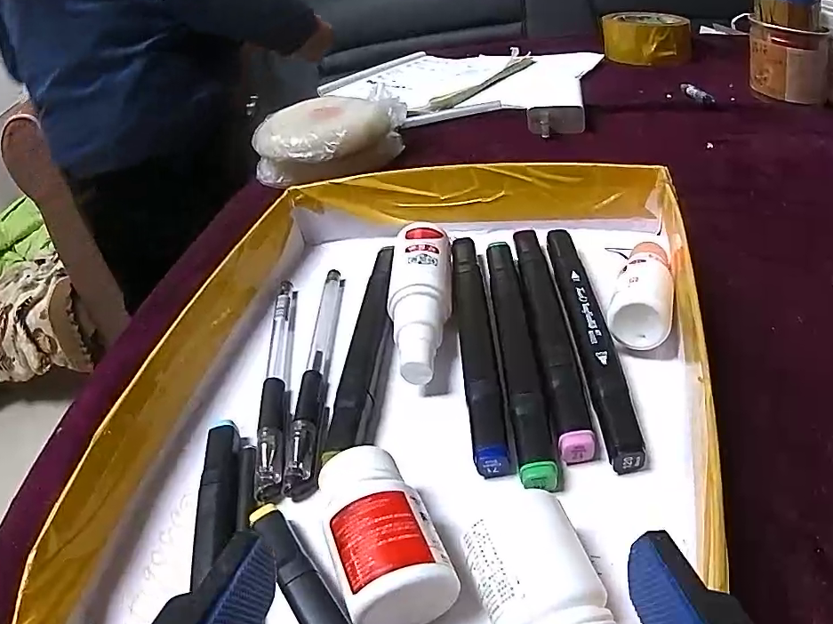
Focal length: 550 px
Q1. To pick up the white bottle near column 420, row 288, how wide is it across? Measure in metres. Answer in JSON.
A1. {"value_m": 0.028}

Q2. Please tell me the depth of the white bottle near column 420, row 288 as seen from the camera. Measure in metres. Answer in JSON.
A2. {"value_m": 0.244}

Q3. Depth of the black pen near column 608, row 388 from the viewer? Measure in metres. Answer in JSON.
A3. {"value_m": 0.200}

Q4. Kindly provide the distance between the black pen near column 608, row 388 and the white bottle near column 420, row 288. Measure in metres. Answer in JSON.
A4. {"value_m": 0.096}

